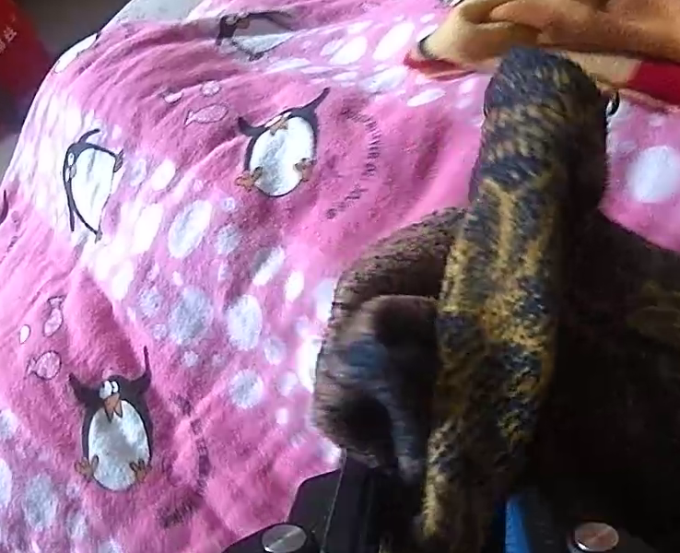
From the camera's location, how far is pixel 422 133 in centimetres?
20.7

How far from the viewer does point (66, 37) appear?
4.638ft

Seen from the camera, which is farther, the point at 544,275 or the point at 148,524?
the point at 148,524

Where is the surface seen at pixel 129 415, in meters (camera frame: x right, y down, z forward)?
(-0.086, 0.055, 0.213)

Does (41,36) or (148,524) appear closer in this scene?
(148,524)

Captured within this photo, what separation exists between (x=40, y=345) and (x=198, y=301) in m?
0.085

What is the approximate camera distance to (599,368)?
0.120 metres

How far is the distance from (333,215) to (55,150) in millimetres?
183

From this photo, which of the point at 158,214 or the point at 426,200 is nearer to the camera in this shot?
the point at 426,200

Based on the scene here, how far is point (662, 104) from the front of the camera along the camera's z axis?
176mm

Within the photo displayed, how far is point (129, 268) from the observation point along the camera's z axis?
23.2 centimetres

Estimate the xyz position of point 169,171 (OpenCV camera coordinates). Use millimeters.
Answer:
(-76, -45, 239)

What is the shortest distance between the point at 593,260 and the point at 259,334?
122mm

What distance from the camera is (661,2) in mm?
167

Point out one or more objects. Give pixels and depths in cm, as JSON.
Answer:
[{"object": "garment", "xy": [513, 276], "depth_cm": 8.8}, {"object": "pink blanket", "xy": [236, 231], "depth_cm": 21.4}]

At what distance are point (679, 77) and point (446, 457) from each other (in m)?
0.167

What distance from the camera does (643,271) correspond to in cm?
12.7

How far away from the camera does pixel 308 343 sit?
0.196 metres
